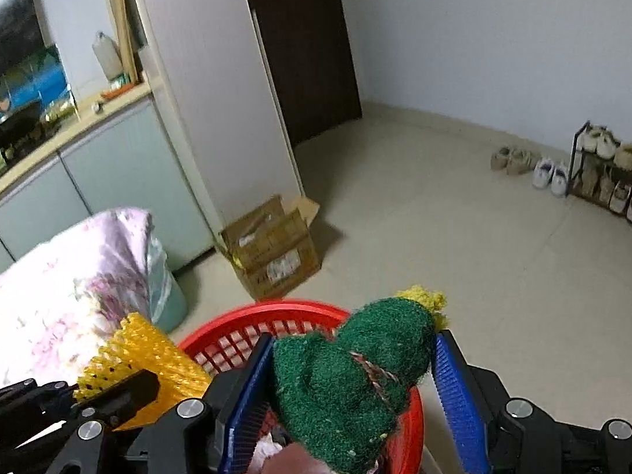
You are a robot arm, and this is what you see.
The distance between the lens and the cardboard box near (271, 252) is 109 centimeters.
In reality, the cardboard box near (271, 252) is 28 centimeters wide.
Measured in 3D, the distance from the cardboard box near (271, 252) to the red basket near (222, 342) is 84 centimeters.
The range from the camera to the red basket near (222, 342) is 27 centimeters.
